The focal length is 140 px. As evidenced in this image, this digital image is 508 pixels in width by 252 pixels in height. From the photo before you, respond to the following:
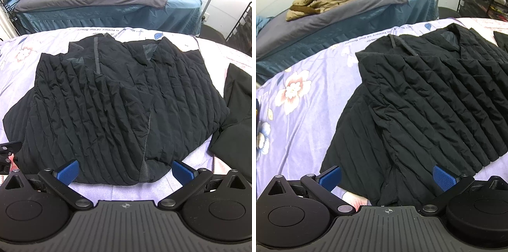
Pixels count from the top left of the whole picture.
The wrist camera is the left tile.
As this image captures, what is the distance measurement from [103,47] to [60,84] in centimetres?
14.3

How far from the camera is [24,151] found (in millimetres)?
234

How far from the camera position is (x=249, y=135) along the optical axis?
265mm

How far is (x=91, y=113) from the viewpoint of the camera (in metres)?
0.245

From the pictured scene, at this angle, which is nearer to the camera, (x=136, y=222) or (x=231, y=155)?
(x=136, y=222)

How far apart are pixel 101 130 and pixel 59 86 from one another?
0.125 metres

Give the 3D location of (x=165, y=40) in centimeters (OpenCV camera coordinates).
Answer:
(9.8, -21.0, 30.5)

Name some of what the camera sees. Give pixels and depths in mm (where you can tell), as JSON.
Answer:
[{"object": "wire rack", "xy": [251, 28]}, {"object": "black quilted jacket", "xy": [117, 108], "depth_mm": 229}, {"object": "lilac flowered sheet", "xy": [14, 81], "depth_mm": 381}]

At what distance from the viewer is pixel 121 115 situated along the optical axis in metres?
0.229

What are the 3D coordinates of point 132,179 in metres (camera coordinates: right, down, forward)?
(0.012, 0.094, 0.246)

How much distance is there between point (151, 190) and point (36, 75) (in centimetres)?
34.2

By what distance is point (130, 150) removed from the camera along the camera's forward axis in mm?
237

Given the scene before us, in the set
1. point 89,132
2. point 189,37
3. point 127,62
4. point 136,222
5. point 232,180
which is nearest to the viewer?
point 136,222

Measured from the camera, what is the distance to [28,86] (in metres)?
0.372

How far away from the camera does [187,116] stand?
276 millimetres

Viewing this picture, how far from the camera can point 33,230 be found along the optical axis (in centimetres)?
3.4

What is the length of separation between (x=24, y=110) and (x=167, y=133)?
339mm
